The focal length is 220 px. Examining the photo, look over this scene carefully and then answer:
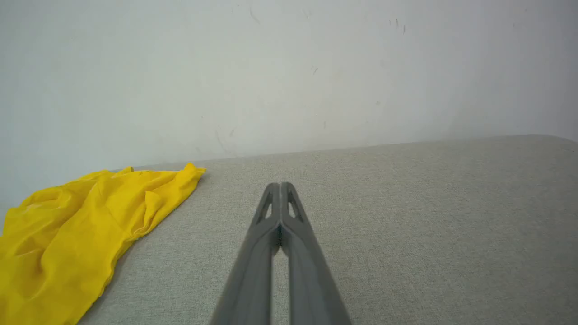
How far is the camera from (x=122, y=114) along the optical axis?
0.504 metres

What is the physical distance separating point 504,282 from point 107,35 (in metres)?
0.683

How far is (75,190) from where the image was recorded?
31.8 cm

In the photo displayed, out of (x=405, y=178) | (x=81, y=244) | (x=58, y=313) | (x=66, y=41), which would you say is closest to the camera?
(x=58, y=313)

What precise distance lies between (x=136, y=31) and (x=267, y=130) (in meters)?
0.325

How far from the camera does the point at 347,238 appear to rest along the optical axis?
0.810 feet

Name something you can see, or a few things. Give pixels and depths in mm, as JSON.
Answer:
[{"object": "garment", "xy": [68, 234], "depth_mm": 255}]

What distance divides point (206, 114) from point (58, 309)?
0.411 meters

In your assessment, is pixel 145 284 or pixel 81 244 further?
pixel 81 244

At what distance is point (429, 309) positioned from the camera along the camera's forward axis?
185 millimetres

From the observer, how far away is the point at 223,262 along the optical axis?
9.13 inches

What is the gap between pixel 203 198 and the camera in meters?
0.323

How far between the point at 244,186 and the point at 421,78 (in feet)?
1.540

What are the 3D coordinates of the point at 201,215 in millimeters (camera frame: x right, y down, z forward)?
(-112, 76, 294)

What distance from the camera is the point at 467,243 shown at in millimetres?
232

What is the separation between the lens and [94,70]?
444 mm

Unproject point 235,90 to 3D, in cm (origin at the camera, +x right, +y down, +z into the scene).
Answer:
(-11.2, -14.9, 49.3)

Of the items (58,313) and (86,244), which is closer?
(58,313)
